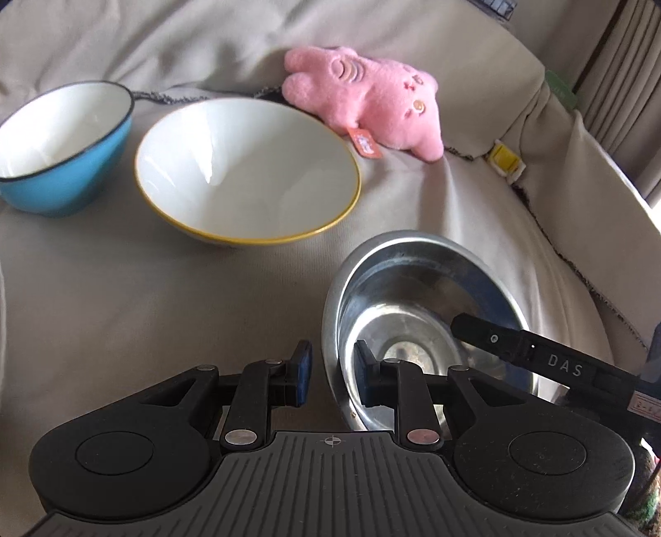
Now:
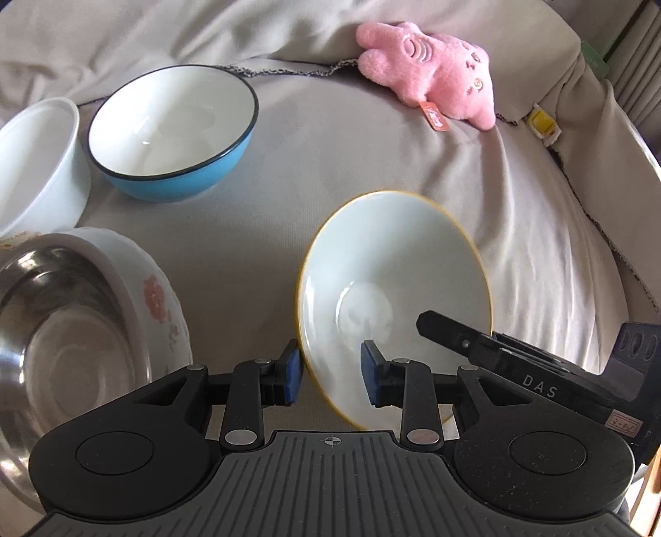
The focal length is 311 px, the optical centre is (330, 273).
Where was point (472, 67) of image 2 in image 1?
[411, 88]
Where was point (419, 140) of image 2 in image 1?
[341, 166]
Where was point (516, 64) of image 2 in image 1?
[472, 94]
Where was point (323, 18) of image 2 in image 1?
[248, 41]
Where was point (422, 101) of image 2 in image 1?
[352, 127]
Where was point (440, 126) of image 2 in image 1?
[370, 153]
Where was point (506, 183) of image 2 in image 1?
[449, 212]
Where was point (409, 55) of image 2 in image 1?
[337, 75]
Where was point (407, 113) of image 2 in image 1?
[333, 139]
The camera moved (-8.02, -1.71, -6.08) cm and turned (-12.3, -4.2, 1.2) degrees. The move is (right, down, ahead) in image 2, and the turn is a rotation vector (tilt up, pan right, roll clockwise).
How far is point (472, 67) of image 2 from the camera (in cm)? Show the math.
Match in image 1: (411, 88)
Lens distortion: too large to triangulate
Depth by eye ≈ 33.9 cm
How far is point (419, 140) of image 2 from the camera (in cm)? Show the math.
Match in image 1: (341, 166)
Lens distortion: too large to triangulate
Depth by eye ≈ 34.4 cm
